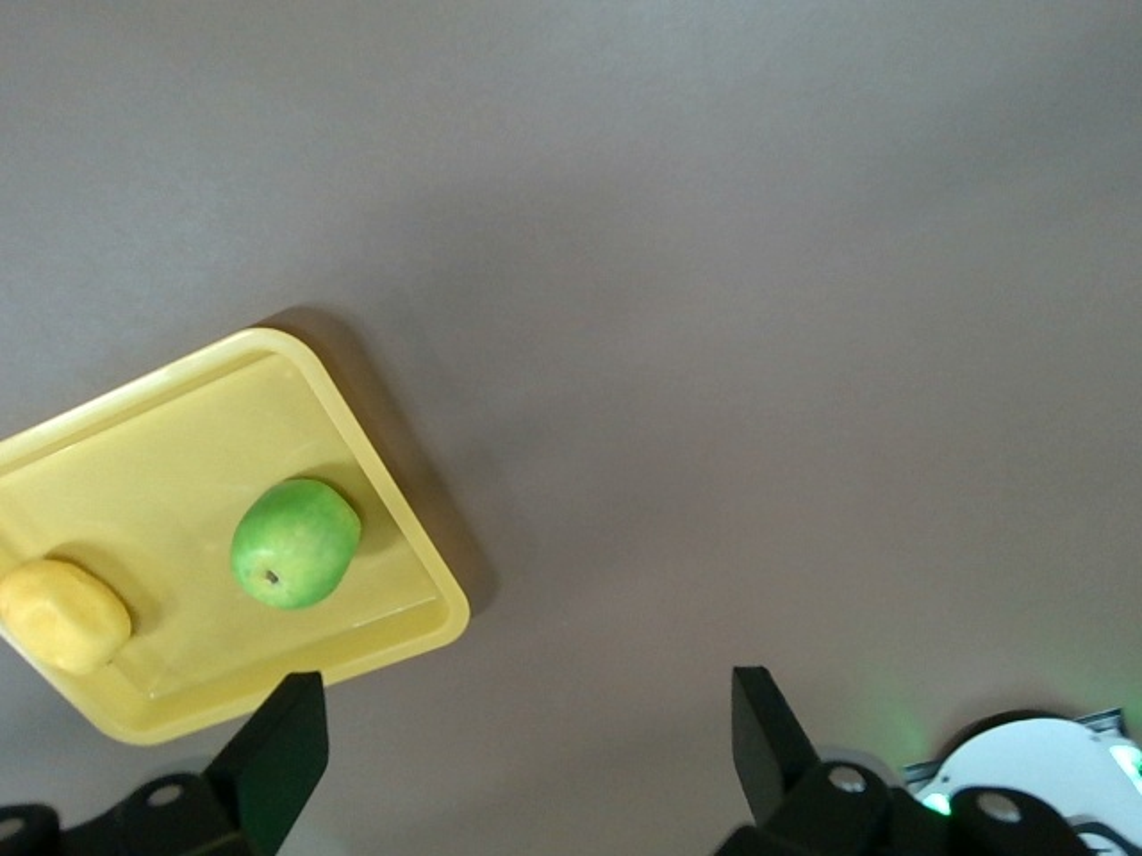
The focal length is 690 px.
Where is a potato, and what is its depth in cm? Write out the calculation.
Position in the image: (65, 616)
Endpoints: (12, 570), (109, 659)
Apparent size = sqrt((109 - 12)^2 + (659 - 570)^2) = 132 px
Real size ≈ 9.1 cm
Depth = focal length * real size / apparent size = 690 * 9.1 / 132 = 47.6 cm
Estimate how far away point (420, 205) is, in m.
0.404
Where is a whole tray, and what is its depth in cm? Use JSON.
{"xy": [402, 534], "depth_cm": 50.0}
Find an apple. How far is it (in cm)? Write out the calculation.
Position in the image: (295, 541)
Endpoints: (258, 599), (332, 488)
Apparent size = sqrt((332 - 258)^2 + (599 - 488)^2) = 133 px
Real size ≈ 8.3 cm
Depth = focal length * real size / apparent size = 690 * 8.3 / 133 = 43.1 cm
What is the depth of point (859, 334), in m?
0.439
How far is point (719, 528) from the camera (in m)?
0.503
